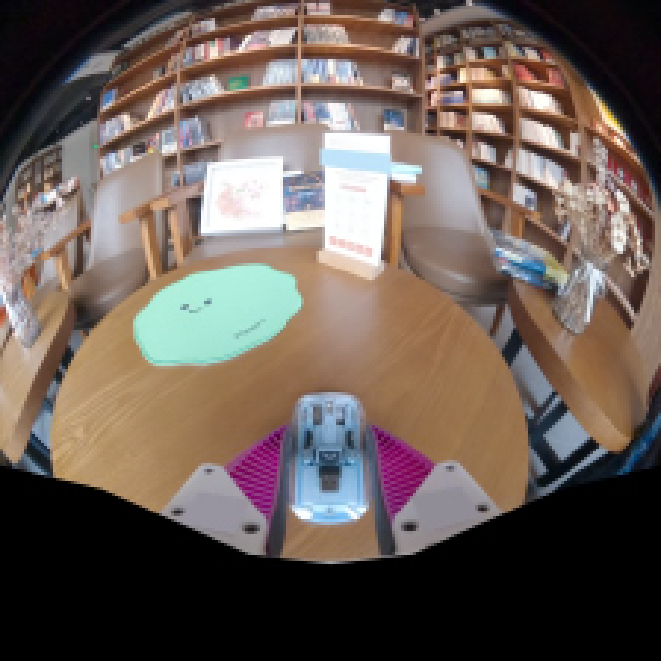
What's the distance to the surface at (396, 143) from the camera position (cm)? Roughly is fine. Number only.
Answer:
80
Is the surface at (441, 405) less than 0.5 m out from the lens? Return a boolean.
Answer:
True
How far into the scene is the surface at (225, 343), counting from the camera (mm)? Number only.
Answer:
279
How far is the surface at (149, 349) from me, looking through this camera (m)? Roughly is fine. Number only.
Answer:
0.26
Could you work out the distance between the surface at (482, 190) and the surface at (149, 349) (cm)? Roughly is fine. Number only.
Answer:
140
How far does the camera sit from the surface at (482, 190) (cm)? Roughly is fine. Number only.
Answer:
97
